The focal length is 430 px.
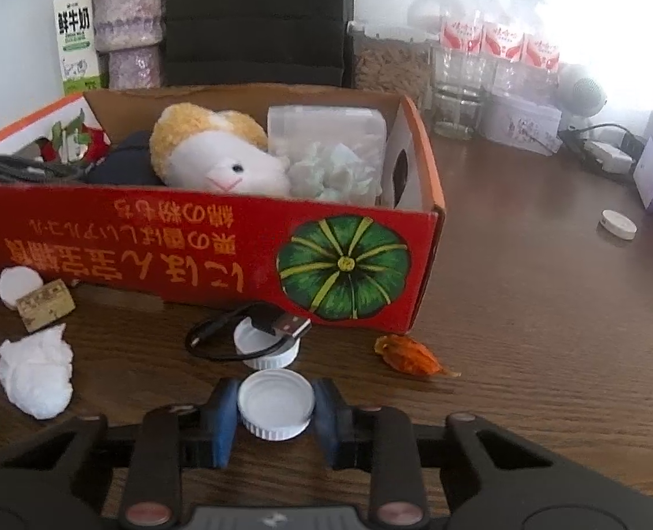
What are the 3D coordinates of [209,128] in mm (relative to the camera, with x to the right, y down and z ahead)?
(-77, -92, 270)

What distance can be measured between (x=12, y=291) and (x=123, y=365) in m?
0.095

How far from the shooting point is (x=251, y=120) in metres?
0.324

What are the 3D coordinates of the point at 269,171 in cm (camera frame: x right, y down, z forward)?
(-3.4, -5.7, 25.6)

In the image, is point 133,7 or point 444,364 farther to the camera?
point 133,7

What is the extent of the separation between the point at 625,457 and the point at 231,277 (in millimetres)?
219

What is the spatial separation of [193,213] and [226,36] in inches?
18.01

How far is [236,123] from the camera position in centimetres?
30.3

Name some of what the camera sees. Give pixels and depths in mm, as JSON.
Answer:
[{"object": "smaller white lid", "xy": [275, 404], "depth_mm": 144}]

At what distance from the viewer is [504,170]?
1.423 feet

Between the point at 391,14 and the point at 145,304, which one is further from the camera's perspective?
the point at 391,14

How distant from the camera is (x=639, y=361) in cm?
21.0

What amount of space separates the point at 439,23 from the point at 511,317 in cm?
49.0

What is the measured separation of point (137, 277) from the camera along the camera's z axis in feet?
0.694

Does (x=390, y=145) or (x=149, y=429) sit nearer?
(x=149, y=429)

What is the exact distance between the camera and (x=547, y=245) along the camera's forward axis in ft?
1.018

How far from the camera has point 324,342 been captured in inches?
8.29

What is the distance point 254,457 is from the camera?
0.154 metres
